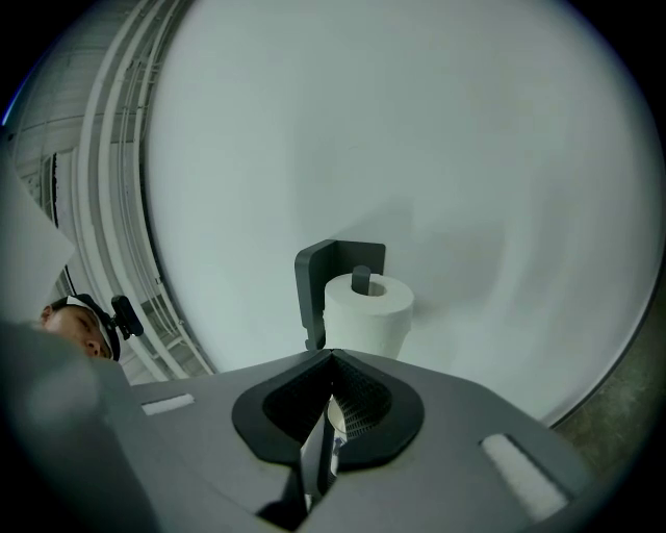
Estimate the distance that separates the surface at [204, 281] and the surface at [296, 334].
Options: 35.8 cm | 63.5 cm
35.8 cm
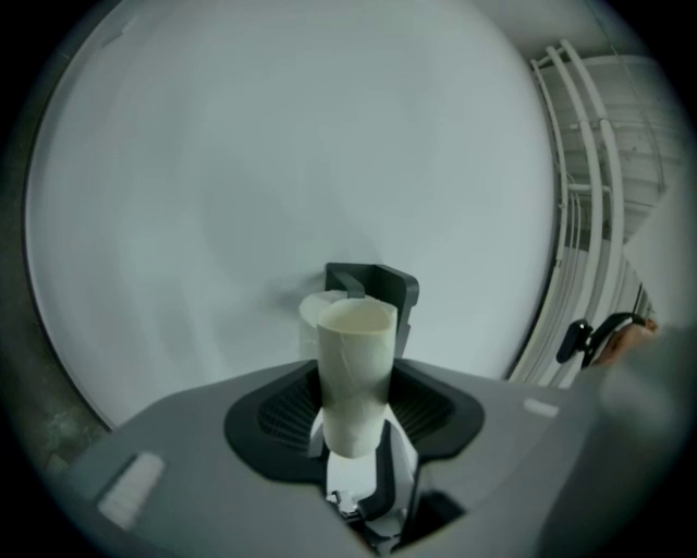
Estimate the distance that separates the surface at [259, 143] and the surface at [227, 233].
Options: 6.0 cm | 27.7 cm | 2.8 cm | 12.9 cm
12.9 cm
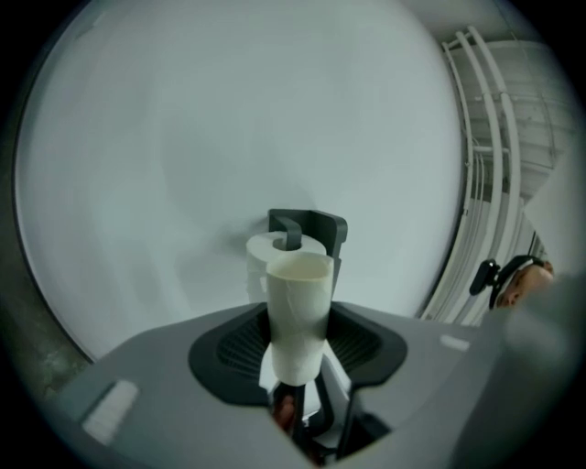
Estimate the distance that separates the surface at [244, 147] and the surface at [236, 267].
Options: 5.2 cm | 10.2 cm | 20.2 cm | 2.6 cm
20.2 cm
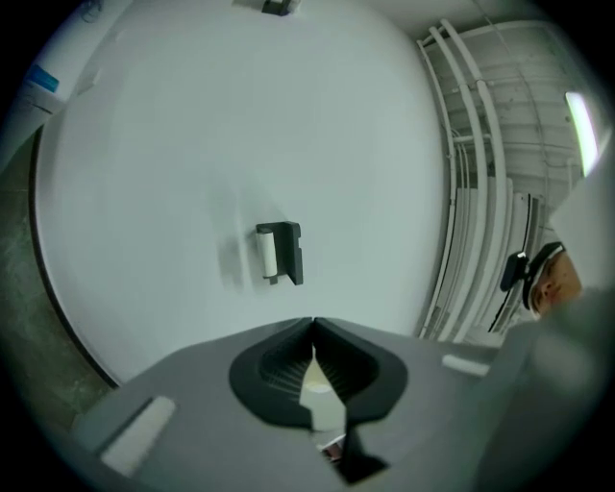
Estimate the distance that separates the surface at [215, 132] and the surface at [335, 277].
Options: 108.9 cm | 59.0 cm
59.0 cm
